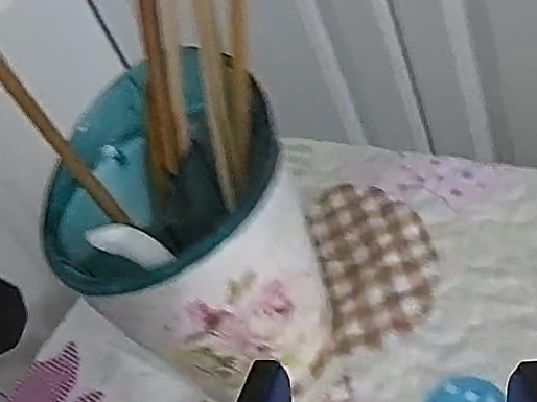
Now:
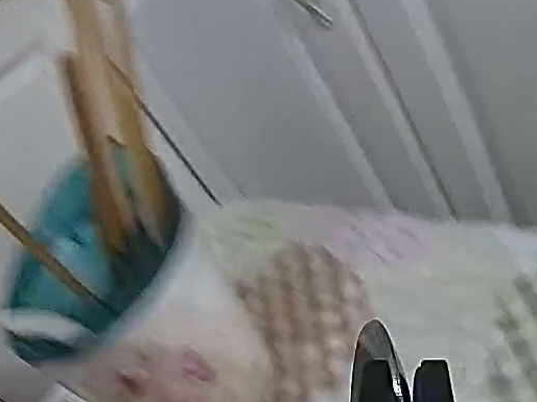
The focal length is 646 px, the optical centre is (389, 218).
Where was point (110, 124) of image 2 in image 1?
[186, 30]
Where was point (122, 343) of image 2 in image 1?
[206, 269]
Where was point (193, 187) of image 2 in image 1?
hidden
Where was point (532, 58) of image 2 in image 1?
out of view
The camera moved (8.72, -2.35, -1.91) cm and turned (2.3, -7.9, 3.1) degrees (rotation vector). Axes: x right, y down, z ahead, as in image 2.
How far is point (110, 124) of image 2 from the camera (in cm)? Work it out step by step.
Same point in image 1: (186, 30)
Lens distortion: too large to triangulate
Estimated depth ≈ 32.2 cm
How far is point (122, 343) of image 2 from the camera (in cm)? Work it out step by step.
Same point in image 1: (206, 269)
Lens distortion: too large to triangulate
Estimated depth ≈ 26.8 cm
